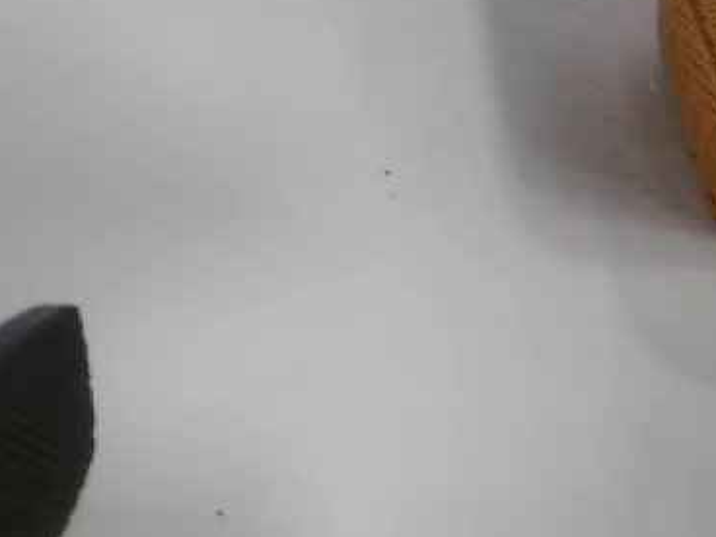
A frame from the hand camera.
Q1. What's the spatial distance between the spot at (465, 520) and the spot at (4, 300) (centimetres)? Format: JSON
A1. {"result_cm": 20}

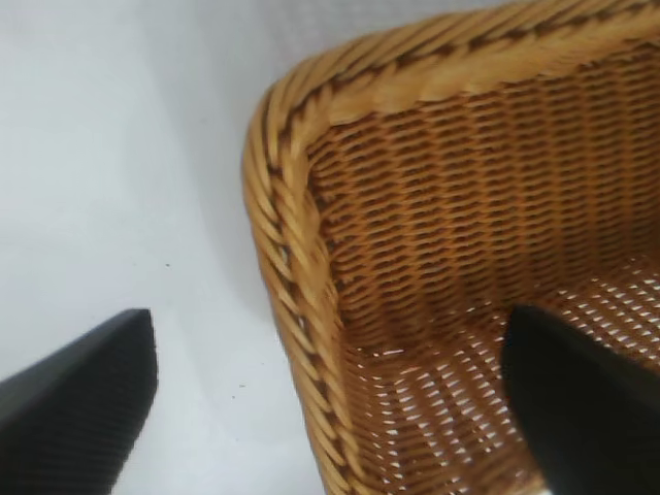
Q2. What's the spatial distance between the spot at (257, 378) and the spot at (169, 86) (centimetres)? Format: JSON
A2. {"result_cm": 15}

